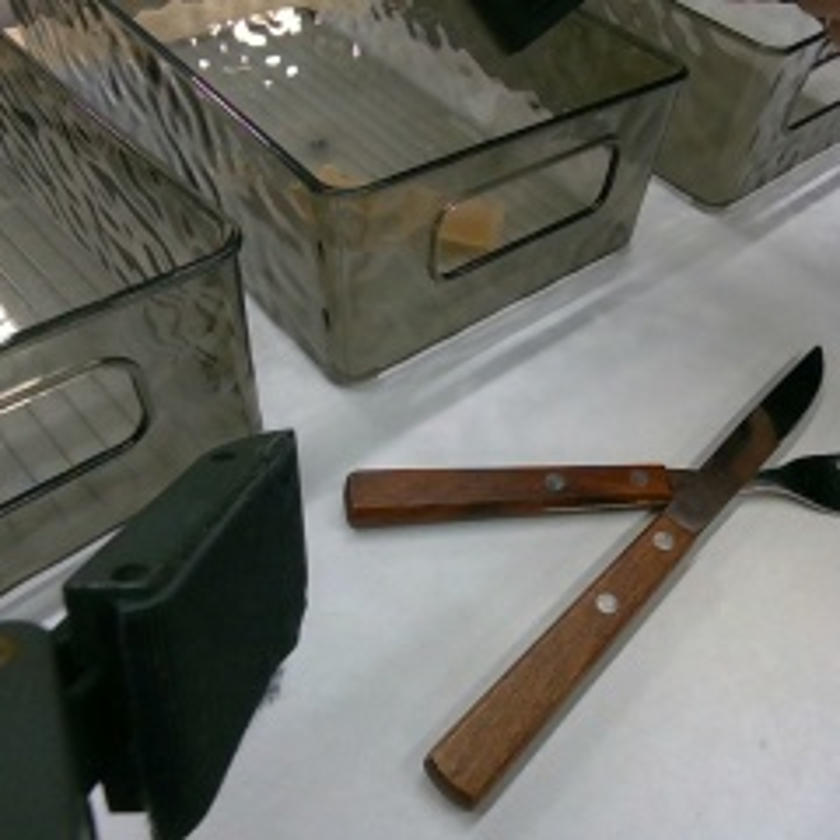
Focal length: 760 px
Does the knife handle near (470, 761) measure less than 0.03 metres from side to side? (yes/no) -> Yes
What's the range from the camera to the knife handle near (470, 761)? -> About 0.176 metres
